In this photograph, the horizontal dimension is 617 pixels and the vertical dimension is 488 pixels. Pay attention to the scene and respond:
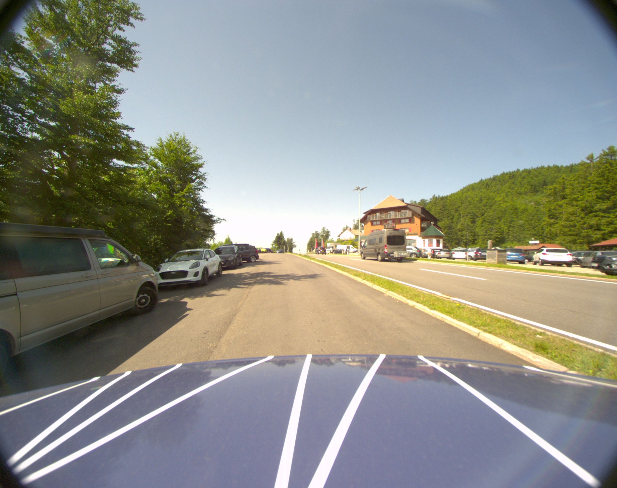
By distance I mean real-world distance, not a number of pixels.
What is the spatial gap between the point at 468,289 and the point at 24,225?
13478 mm

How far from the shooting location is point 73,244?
3.71 meters

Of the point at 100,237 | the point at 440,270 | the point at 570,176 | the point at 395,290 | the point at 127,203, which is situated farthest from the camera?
the point at 570,176

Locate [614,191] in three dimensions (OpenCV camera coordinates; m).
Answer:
(53.76, -9.68, 38.17)

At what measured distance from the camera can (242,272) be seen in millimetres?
13615

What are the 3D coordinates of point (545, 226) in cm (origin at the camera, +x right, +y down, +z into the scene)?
(5474, -475, 5027)

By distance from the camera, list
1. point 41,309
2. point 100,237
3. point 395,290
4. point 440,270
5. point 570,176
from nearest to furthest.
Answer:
1. point 41,309
2. point 395,290
3. point 100,237
4. point 440,270
5. point 570,176

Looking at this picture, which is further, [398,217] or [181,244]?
[398,217]

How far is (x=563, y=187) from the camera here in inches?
1923

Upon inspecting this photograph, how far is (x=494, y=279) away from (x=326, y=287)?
24.1ft

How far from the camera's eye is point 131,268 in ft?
15.9

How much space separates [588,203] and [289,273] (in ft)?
195

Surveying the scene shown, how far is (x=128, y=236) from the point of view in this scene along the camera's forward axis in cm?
997

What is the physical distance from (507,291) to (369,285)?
4.21m

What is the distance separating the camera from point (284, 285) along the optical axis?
28.5ft

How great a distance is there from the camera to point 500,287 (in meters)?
7.39

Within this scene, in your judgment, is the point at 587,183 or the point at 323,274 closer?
the point at 323,274

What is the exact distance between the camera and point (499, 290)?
276 inches

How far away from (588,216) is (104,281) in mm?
63559

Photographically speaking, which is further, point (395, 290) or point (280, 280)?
point (280, 280)

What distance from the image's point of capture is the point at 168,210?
538 inches

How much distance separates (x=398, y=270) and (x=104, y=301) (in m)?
12.4

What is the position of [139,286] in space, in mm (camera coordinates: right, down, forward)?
(-4056, 946, 5163)
